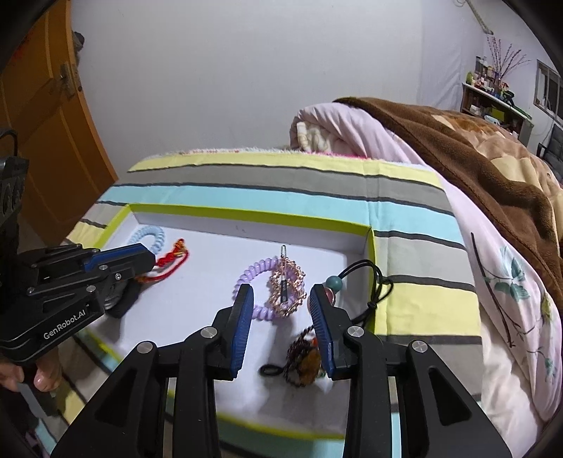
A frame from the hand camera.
Could you tell me how far apart the spot at (185, 400) and the spot at (112, 242) really are? [cm] Answer: 24.3
Could you tell me how far apart the spot at (246, 255) and the spot at (223, 152) really are? [cm] Answer: 23.5
Could you tell me how far apart the spot at (101, 229) and the spot at (163, 323) really are? [cm] Answer: 22.0
